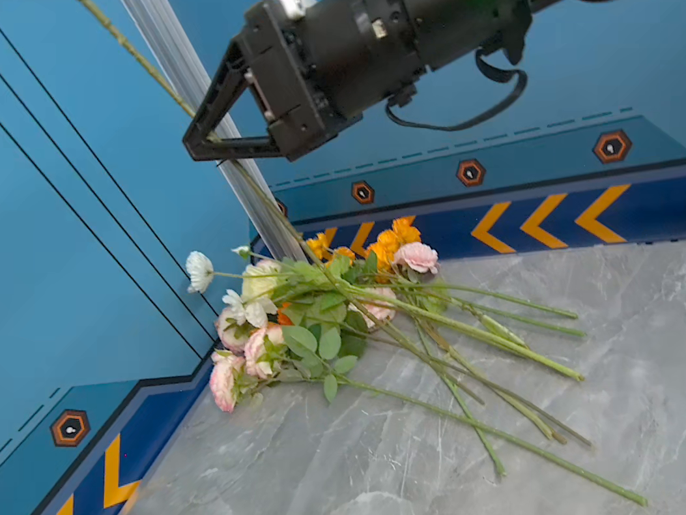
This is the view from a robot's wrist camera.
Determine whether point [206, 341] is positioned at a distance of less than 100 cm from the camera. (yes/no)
yes
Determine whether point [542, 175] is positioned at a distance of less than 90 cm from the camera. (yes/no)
yes
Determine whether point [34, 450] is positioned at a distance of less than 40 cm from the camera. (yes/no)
no
